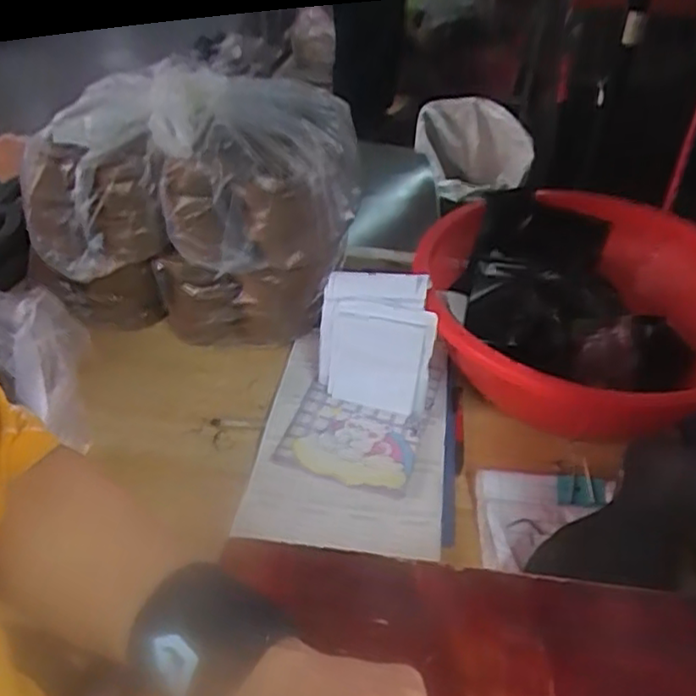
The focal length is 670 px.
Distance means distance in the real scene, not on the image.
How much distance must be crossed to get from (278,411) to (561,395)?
1.028 ft

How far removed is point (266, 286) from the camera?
0.802 metres

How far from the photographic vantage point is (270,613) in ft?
1.019

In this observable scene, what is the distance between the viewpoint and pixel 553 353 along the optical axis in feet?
2.557

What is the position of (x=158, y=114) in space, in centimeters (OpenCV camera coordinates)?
(-21.2, -26.2, 75.1)

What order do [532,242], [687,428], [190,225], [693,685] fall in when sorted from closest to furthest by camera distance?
[693,685], [687,428], [190,225], [532,242]

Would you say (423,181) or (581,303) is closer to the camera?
(581,303)

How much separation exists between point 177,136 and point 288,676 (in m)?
0.637

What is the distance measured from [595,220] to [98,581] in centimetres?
79.9

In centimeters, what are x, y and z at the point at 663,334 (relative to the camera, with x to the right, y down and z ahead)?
(37.8, -1.7, 80.3)

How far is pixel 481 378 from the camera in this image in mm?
730

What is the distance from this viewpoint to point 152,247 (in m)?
0.811

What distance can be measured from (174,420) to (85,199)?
27.8 centimetres

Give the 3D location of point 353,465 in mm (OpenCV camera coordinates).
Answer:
(6, 126, 717)

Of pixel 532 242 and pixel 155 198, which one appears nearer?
pixel 155 198

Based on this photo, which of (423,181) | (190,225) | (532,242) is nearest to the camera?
(190,225)

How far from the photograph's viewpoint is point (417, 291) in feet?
2.374

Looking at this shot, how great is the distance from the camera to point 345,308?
0.751m

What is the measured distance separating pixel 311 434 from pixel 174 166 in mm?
342

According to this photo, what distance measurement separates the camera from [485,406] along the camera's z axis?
2.598ft

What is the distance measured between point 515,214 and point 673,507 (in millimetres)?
441

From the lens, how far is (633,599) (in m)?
0.388

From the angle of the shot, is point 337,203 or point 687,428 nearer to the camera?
point 687,428
